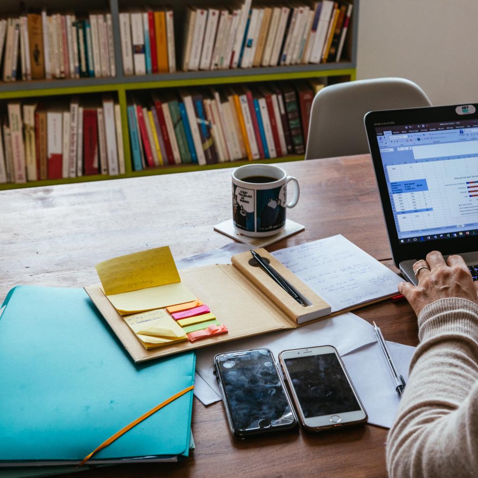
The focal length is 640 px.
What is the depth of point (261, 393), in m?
0.79
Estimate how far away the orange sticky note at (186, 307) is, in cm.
94.3
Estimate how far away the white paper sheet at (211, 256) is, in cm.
113.5
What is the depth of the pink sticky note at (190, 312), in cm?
93.0
